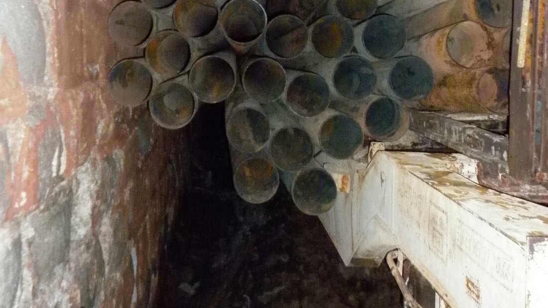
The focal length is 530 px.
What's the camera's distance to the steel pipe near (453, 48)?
1.8m
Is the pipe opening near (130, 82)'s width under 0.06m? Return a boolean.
False
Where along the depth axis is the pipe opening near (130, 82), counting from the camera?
1.9m
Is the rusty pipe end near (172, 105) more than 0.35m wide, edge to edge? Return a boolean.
False
